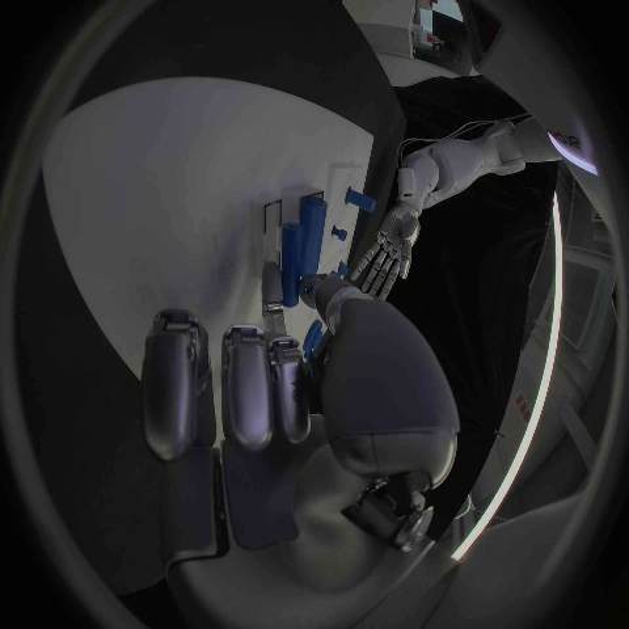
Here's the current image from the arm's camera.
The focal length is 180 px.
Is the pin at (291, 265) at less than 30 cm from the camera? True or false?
true
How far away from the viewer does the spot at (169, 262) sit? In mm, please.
79 mm
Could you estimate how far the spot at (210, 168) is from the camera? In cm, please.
7.7 cm
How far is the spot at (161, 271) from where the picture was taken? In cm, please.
7.6 cm
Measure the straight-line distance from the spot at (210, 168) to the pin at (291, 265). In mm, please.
76 mm
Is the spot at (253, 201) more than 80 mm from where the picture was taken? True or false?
true
